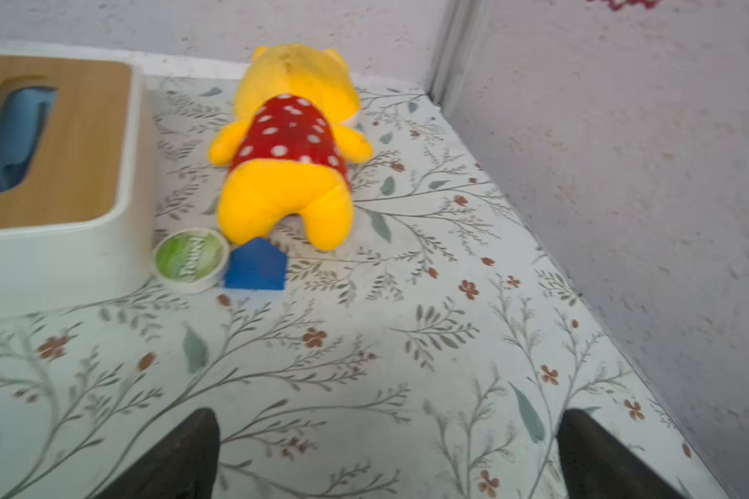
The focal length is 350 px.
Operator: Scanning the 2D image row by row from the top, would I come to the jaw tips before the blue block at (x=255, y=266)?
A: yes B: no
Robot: B: no
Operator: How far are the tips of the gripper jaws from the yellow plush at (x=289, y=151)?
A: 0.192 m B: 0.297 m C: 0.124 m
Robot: A: 0.192 m
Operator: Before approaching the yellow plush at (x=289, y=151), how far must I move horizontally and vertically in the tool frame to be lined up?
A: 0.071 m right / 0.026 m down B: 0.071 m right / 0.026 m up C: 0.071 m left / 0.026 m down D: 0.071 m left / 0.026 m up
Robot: D: 0.071 m left / 0.026 m up
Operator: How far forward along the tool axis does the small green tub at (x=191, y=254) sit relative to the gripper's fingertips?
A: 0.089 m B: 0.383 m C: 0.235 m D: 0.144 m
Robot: D: 0.144 m
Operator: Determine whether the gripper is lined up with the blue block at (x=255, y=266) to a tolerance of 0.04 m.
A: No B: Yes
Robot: A: No
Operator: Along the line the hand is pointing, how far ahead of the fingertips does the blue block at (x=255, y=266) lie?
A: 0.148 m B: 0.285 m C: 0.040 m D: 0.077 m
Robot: A: 0.148 m
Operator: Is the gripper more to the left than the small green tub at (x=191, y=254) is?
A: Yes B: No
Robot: B: No
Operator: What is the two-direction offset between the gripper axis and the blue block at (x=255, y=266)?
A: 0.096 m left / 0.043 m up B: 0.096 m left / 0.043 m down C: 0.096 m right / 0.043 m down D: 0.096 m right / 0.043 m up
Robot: B: 0.096 m left / 0.043 m down
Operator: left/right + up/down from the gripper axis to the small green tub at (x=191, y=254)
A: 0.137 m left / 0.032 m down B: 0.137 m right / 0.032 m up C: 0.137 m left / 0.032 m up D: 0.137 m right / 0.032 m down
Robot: A: 0.137 m left / 0.032 m down
